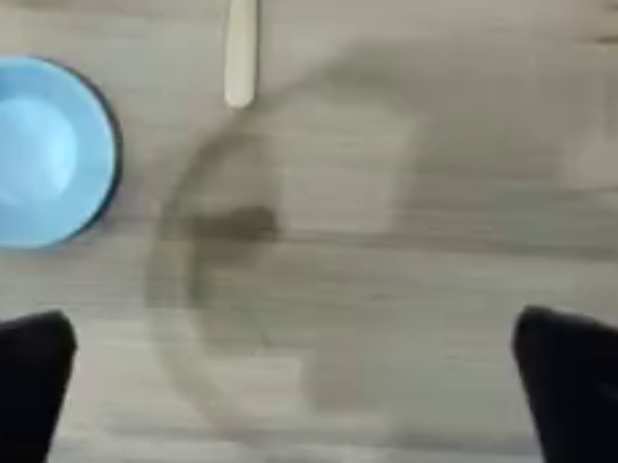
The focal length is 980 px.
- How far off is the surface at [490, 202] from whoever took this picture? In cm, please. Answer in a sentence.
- The range from the camera to the surface at [490, 202] is 41.8 cm.
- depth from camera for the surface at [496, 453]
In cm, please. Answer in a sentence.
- Relative to the camera, the surface at [496, 453] sits at a depth of 43.0 cm.
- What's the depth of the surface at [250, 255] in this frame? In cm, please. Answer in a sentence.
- From the viewpoint of this photo, the surface at [250, 255] is 41.8 cm away.
